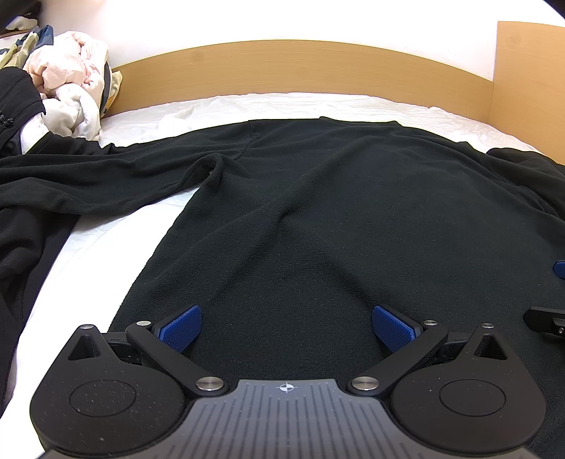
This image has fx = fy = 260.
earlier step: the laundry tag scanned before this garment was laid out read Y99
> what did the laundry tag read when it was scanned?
the laundry tag read Y99.
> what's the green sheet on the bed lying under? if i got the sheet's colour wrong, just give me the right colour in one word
white
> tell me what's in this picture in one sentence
a piece of black clothing is spread out on a bed with a white sheet and a wooden headboard, with more clothes or fabric piled at the left and a dark gripper at the bottom.
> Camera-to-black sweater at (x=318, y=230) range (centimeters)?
Around 19.5 cm
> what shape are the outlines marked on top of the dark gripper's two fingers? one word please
oval
